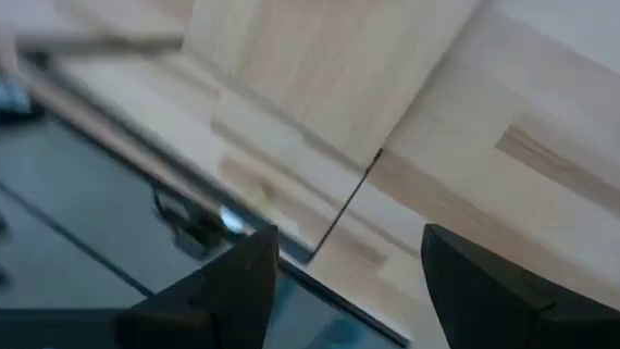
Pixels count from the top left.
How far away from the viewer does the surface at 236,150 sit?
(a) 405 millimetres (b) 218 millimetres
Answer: a
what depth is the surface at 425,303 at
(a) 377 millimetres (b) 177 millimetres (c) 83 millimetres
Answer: a
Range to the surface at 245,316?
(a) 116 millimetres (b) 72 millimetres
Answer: b
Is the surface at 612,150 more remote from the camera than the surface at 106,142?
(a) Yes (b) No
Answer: b
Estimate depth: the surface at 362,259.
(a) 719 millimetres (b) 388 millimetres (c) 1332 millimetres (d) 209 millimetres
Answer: b
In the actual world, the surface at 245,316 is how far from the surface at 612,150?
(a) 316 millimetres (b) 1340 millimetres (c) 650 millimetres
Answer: a
